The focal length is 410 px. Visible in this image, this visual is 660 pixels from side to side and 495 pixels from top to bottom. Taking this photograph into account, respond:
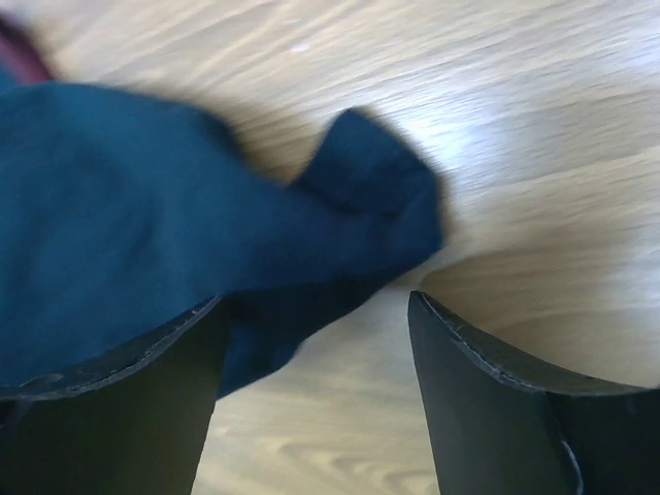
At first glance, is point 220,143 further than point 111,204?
No

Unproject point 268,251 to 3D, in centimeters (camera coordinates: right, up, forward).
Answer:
(-2.4, 0.0, 15.4)

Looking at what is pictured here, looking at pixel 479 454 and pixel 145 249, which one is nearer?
pixel 479 454

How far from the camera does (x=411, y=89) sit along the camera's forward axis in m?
0.134

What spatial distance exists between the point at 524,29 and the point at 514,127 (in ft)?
0.086

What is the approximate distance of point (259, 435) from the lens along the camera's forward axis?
226 mm

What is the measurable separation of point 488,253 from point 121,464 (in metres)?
0.114

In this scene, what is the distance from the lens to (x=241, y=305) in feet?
0.525

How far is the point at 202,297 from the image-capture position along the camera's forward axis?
0.551 feet

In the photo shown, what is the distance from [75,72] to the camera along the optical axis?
0.238 meters

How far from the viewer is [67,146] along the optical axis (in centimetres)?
20.7

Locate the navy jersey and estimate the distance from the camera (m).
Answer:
(125, 206), 0.194 m

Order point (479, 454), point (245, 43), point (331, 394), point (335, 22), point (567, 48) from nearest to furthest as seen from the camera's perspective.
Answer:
point (479, 454) < point (567, 48) < point (335, 22) < point (245, 43) < point (331, 394)

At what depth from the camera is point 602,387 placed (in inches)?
2.50

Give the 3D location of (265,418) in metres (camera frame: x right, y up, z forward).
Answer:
(-0.036, -0.091, 0.219)

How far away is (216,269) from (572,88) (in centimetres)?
13.4

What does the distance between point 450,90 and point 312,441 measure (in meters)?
0.171

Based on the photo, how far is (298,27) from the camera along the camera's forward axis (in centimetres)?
15.1
